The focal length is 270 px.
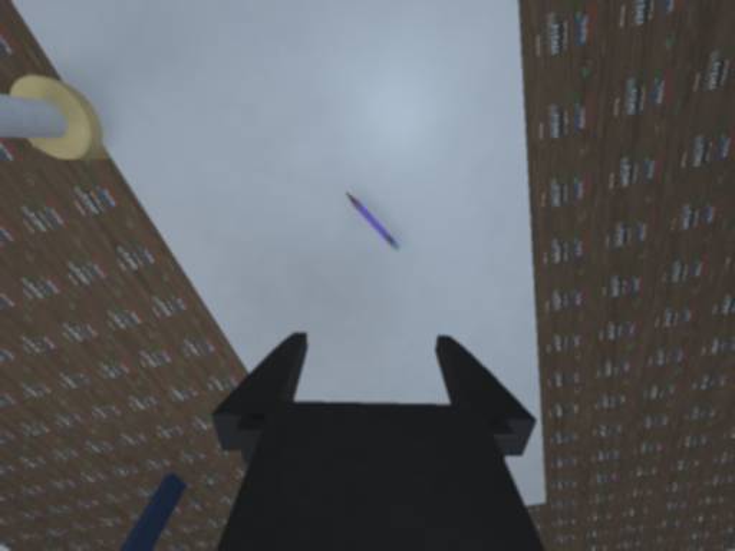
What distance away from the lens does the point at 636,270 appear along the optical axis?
147.2 cm

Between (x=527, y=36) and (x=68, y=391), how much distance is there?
3.243 meters

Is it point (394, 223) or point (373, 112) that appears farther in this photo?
point (394, 223)

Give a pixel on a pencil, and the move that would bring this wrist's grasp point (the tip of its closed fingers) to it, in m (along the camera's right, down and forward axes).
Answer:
(373, 223), offset (0.007, -0.116, 0.233)

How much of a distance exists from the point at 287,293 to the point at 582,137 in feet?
4.803

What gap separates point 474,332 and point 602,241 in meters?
1.398

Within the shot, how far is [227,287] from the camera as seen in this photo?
17.75 inches

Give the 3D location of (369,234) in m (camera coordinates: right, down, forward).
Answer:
(0.003, -0.062, 0.413)

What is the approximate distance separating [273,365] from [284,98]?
0.342 m

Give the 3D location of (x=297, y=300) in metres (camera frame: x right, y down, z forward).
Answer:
(-0.118, 0.043, 0.461)

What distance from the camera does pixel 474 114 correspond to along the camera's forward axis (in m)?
0.348

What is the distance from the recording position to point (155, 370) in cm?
176.6

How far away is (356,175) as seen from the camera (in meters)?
0.378

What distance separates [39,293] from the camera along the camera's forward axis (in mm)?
1528

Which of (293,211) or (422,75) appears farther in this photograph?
(293,211)

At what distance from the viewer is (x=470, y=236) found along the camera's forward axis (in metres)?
0.414

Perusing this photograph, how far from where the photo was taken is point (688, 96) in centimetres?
114.2
